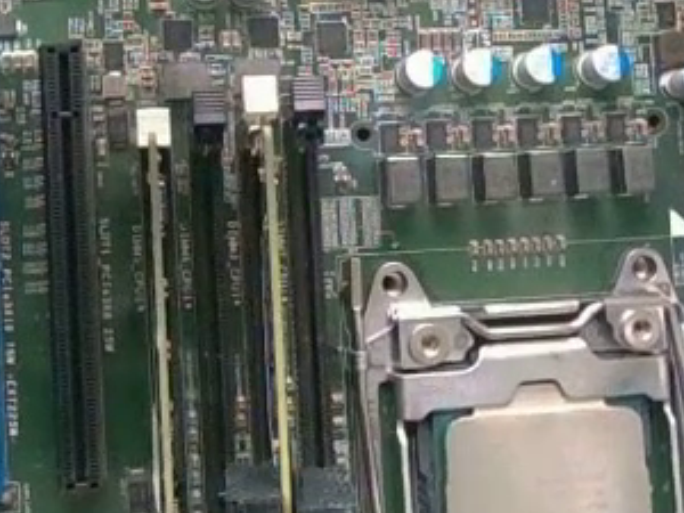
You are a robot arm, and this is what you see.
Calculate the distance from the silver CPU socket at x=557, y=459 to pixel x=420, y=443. ~29 mm
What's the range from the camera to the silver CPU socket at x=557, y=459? Its depth is about 200 mm.
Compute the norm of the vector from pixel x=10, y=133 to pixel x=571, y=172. They're about 120 mm apart.
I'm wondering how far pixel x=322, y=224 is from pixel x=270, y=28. I get 44 mm.
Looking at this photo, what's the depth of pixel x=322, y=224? 195 mm.
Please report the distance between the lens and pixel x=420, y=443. 197 mm.
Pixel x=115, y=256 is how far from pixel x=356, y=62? ~67 mm
